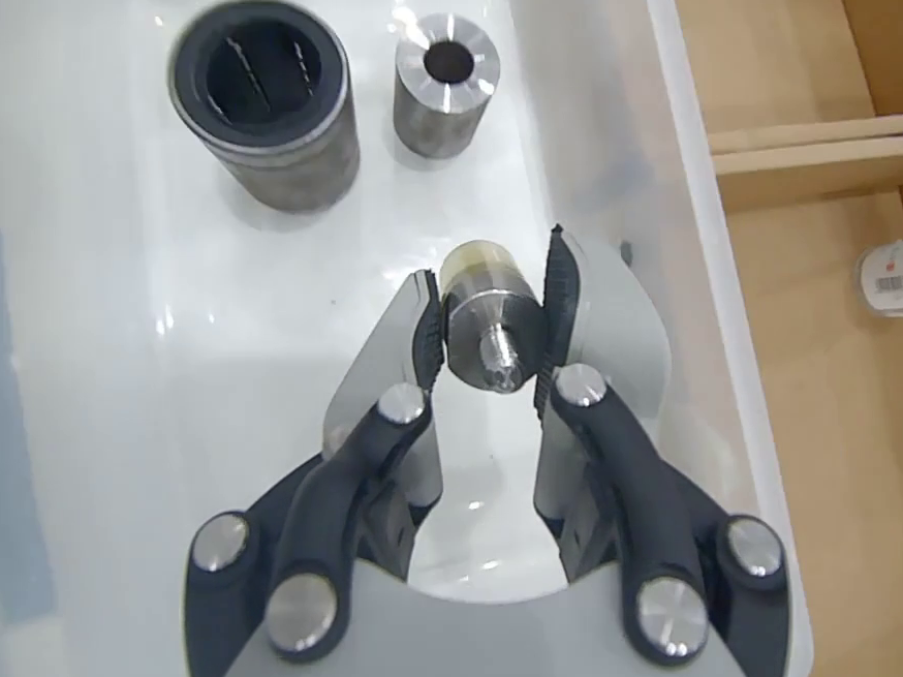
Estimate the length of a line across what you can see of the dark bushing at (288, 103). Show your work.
Real size ≈ 4.7 cm
Opposite edges: (182, 117), (350, 96)
Size in the image = sqrt((350 - 182)^2 + (117 - 96)^2) = 169 px
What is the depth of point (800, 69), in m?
0.276
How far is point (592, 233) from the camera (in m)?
0.207
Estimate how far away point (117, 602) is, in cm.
17.8
